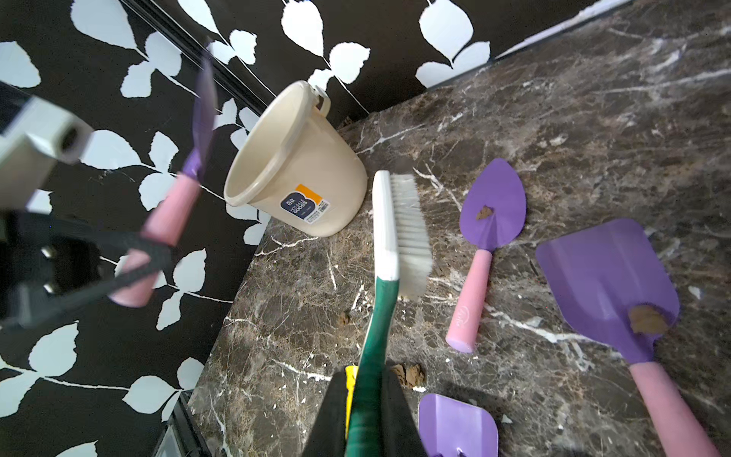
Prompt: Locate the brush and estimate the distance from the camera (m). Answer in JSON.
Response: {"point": [385, 237], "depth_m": 0.132}

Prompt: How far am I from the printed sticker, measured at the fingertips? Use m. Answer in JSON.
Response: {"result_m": 0.335}

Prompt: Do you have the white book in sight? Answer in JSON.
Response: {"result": false}

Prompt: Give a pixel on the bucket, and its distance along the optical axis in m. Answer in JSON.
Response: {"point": [316, 166], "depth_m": 0.381}

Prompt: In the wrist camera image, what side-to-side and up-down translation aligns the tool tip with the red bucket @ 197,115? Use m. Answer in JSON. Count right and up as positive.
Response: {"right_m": null, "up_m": null}

